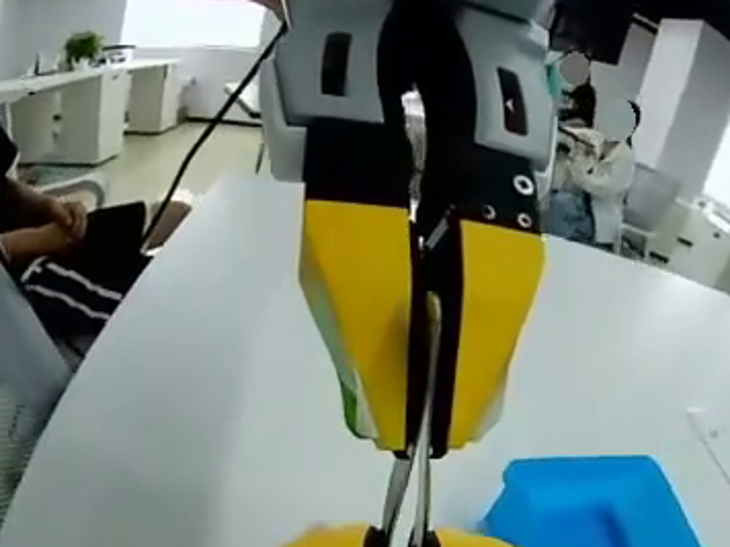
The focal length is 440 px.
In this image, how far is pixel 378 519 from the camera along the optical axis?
0.218 m

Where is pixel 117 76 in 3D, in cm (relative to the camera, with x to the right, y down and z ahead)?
(-189.0, -155.4, 267.7)

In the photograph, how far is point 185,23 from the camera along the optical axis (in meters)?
3.680

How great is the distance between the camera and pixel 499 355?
0.083 m

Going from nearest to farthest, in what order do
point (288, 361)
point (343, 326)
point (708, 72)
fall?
point (343, 326), point (288, 361), point (708, 72)

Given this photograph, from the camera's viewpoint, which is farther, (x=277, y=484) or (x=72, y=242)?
(x=72, y=242)

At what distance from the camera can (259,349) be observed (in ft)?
1.077

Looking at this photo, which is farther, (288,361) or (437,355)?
(288,361)

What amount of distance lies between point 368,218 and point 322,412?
0.748 feet

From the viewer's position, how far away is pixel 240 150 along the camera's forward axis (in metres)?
3.536

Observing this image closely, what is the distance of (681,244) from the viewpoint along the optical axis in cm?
290.8

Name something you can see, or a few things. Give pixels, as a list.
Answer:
- tweezers (423, 484)

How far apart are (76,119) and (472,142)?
3.524 m

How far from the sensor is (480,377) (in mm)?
81

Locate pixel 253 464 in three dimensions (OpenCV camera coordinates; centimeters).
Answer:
(-6.9, 11.1, 23.5)

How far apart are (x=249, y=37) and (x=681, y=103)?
414.1cm

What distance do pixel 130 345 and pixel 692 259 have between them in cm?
352.9

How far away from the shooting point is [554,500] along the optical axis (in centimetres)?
22.4
